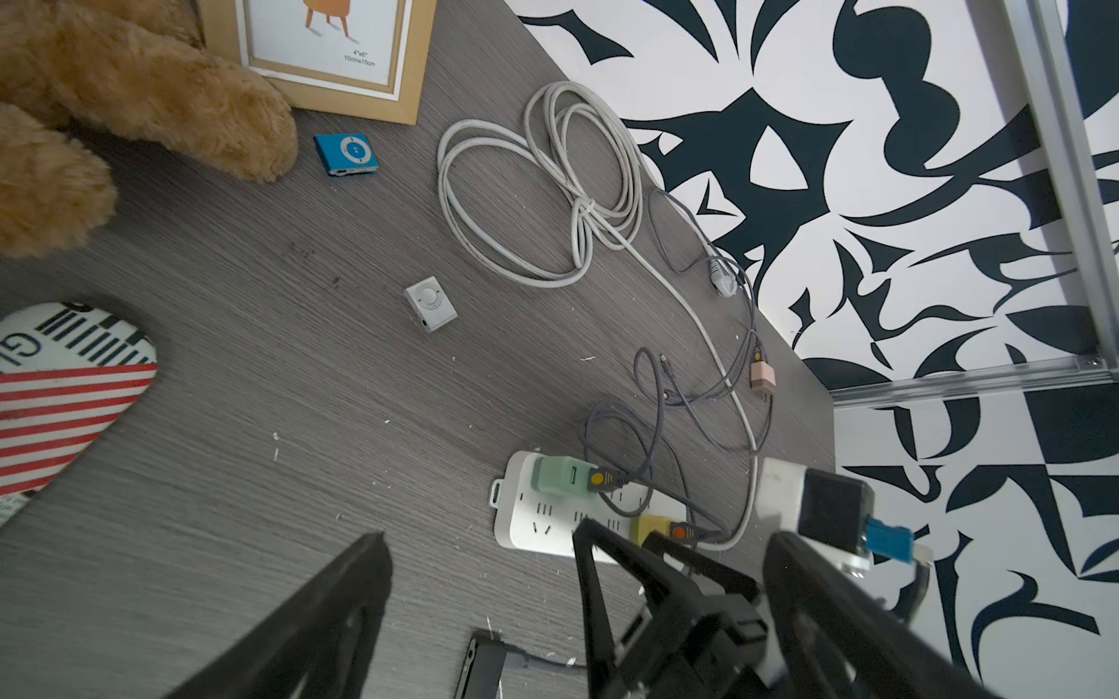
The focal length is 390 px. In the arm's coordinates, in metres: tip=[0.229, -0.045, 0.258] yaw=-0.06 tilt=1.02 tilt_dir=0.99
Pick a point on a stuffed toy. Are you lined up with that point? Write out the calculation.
Stuffed toy: at (151, 79)
Spot straight below the gripper: (351, 518)
Gap right in the image ≈ -0.147 m
Gap up in the image ≈ 0.207 m
Image right, in the arm's axes = (cos(yaw), sin(yaw)) = (cos(-0.06), sin(-0.06)) = (0.998, -0.060)
Image up, in the arm's axes = (-sin(yaw), cos(yaw)) = (0.060, 0.998)
Move = gap right × image right + gap up × image up = -0.147 × (0.998, -0.060) + 0.207 × (0.060, 0.998) = (-0.134, 0.215) m
Goal = tip + move = (0.229, -0.045) + (-0.134, 0.215) = (0.095, 0.170) m
Length of the move = √((-0.134)² + 0.215²) = 0.253 m
Lined up (within 0.02 m)? 0.253 ≥ 0.02, so no
